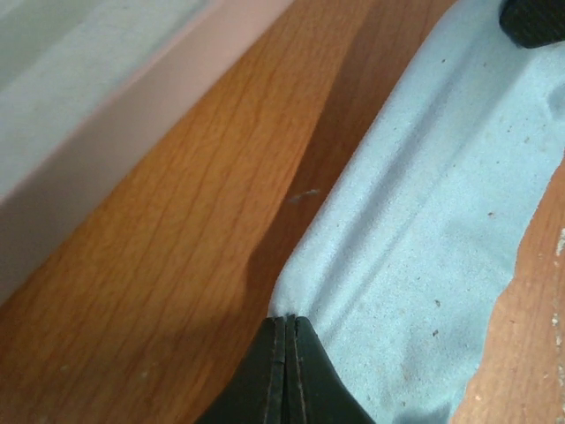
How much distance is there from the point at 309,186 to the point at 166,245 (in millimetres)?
47

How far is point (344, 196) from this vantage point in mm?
103

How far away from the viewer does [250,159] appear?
4.36 inches

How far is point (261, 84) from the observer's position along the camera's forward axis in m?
0.117

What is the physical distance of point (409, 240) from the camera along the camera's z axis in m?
0.108

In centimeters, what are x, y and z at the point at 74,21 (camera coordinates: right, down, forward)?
(-6.2, -5.8, 10.4)

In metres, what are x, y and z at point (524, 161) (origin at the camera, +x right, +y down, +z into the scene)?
(0.084, -0.018, 0.118)

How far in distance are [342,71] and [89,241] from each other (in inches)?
3.92

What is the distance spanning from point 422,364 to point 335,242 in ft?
0.146

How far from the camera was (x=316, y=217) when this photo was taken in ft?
0.338

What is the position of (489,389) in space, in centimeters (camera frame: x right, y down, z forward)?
(6.3, 5.3, 10.3)

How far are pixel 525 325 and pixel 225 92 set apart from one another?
12.3 centimetres

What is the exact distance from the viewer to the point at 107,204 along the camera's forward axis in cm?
10.3

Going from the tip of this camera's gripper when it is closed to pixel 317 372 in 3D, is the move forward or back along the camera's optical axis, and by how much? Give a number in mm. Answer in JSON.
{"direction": "back", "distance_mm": 32}

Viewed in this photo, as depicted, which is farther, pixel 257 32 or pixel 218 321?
pixel 257 32

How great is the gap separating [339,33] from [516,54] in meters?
0.060

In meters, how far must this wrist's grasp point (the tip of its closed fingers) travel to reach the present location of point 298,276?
0.018

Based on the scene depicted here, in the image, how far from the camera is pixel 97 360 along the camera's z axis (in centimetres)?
9.3

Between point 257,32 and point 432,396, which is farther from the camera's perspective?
point 257,32

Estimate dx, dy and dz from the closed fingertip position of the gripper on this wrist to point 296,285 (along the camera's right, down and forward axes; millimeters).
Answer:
(3, -14, 3)

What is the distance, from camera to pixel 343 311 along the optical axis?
0.101 metres

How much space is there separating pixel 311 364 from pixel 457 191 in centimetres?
7.8

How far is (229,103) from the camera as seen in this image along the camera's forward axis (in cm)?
11.4

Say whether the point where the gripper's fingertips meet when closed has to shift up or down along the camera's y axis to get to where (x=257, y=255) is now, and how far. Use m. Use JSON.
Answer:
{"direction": "up", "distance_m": 0.022}
